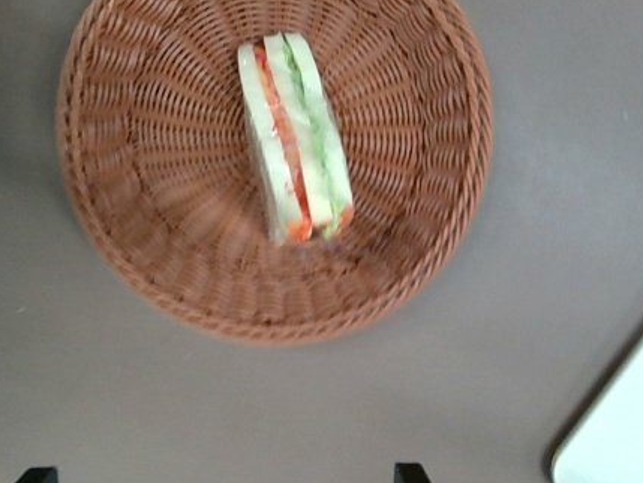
From the camera's viewpoint, the closer of the basket at (156,174) and the sandwich at (297,140) is the sandwich.
The 3D distance between the sandwich at (297,140) and pixel (499,207) comes to eight inches.
Measured from the camera, pixel (556,293) is nineteen inches away.
A straight line from the basket at (156,174) to pixel (556,293) would be thirteen inches long.
The range from the camera to pixel (585,185) is eighteen inches.
